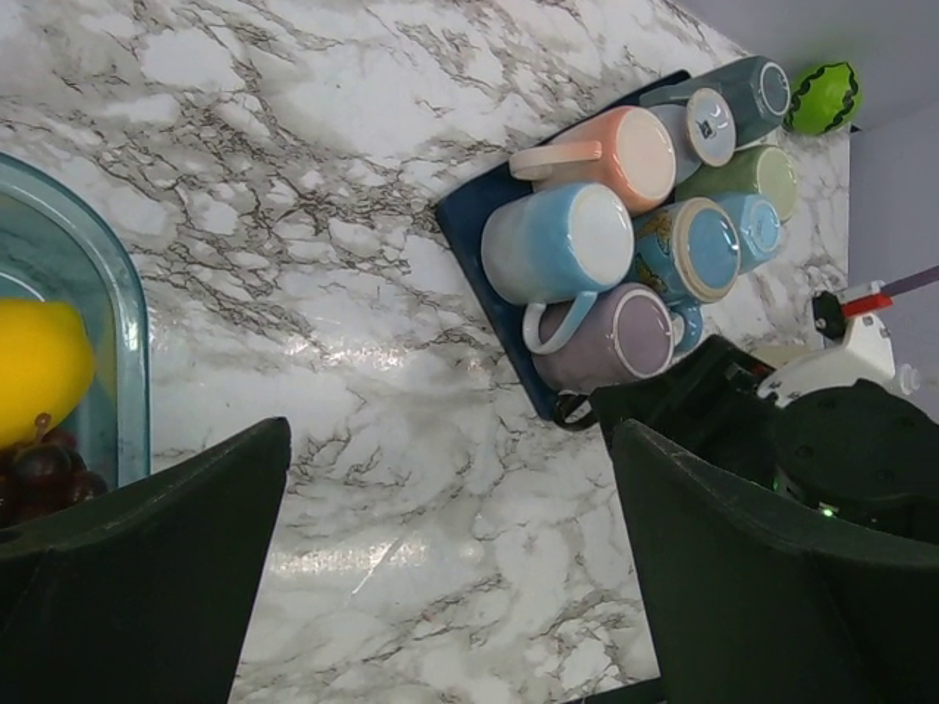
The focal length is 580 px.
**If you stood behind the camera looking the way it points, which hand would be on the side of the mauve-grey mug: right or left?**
right

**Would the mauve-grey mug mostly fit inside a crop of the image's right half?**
yes

